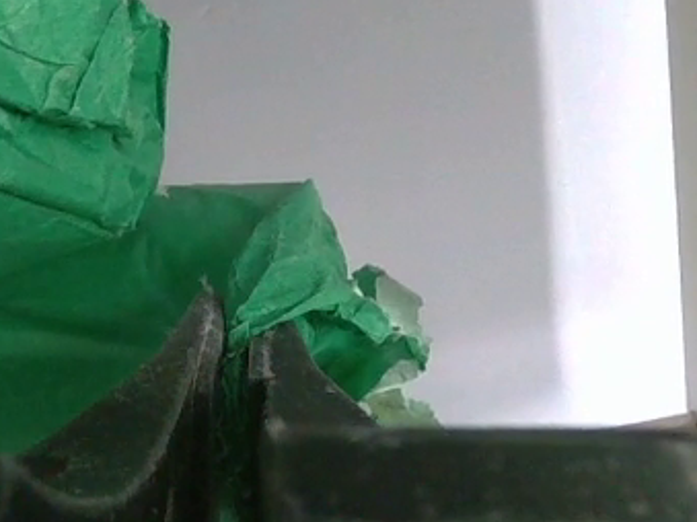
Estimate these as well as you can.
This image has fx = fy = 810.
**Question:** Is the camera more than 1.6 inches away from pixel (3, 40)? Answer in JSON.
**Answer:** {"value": true}

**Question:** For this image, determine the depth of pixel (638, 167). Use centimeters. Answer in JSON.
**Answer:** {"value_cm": 42.3}

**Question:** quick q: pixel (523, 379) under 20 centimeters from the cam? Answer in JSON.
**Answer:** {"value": false}

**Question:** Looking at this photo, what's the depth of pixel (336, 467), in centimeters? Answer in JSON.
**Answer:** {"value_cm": 3.5}

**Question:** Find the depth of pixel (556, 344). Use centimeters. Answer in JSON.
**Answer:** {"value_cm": 52.8}

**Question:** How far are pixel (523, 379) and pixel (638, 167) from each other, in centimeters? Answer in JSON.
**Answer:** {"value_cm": 18.4}

